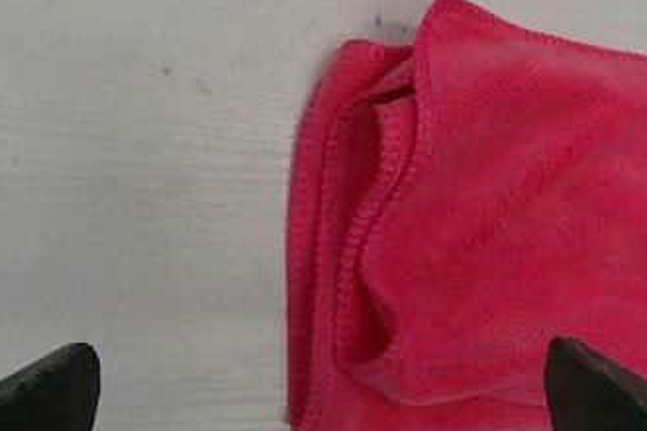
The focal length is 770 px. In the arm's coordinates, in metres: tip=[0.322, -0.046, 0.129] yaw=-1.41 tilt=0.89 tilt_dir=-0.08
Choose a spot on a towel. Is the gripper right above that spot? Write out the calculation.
Towel: at (506, 187)
Going straight down, the gripper lands at: (238, 299)
Offset right in the image: about 0.099 m
Offset up in the image: about 0.040 m
Image right, in the arm's axes = (cos(yaw), sin(yaw)) = (cos(-1.41), sin(-1.41)) = (0.160, -0.987)
Image up, in the arm's axes = (-sin(yaw), cos(yaw)) = (0.987, 0.160)
Move = offset right * image right + offset up * image up = 0.099 * (0.160, -0.987) + 0.040 * (0.987, 0.160) = (0.055, -0.091) m
New position = tip + move = (0.322, -0.046) + (0.055, -0.091) = (0.377, -0.137) m
Length of the move = sqrt(0.055^2 + (-0.091)^2) = 0.106 m
Lined up (within 0.02 m)? 0.106 >= 0.02, so no
